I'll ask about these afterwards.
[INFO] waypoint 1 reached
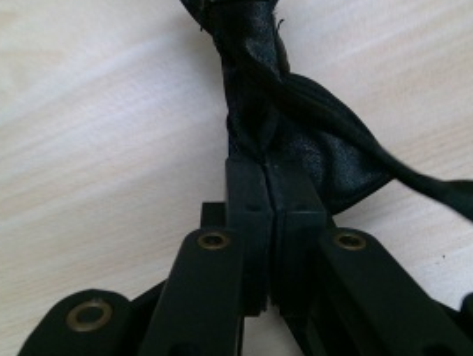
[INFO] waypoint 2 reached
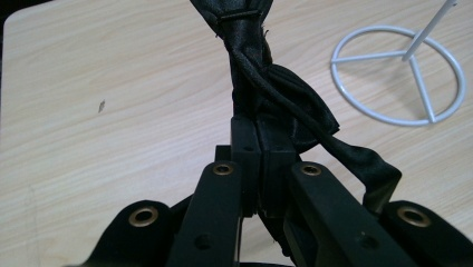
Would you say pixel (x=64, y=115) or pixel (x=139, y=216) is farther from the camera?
Farther: pixel (x=64, y=115)
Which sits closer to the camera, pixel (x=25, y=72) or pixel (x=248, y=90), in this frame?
Pixel (x=248, y=90) is in front.
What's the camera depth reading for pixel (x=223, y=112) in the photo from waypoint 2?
Its depth is about 25.3 centimeters.
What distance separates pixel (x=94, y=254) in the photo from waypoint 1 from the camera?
That's 12.9 centimeters.
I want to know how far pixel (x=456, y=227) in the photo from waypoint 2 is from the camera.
Estimated at 19.7 centimeters.
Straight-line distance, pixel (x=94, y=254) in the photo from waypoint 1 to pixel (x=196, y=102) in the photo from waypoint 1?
Somewhere around 6.3 centimeters.
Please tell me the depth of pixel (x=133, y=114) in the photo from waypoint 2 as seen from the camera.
It's roughly 25.8 centimeters from the lens.
